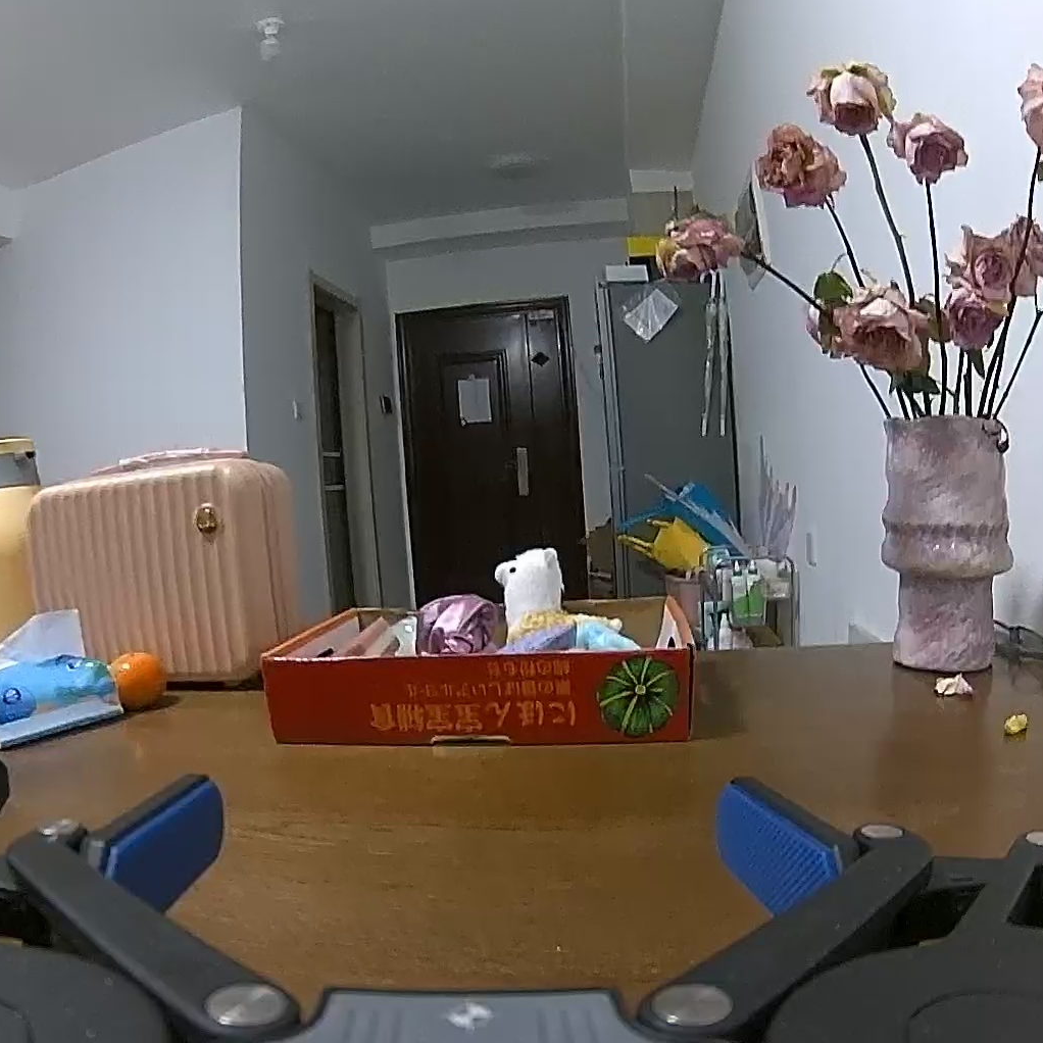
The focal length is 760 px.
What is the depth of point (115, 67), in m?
2.182
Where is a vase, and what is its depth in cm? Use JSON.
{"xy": [943, 463], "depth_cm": 58.5}
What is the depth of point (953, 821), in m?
0.350
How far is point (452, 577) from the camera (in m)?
5.217
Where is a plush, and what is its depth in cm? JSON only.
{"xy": [530, 579], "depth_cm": 71.4}
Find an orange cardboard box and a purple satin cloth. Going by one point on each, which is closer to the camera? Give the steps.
Orange cardboard box: pixel (563, 694), depth ~ 53.9 cm
Purple satin cloth: pixel (456, 625), depth ~ 61.2 cm
Compare the depths: 53.9 < 61.2
Closer to the camera: orange cardboard box
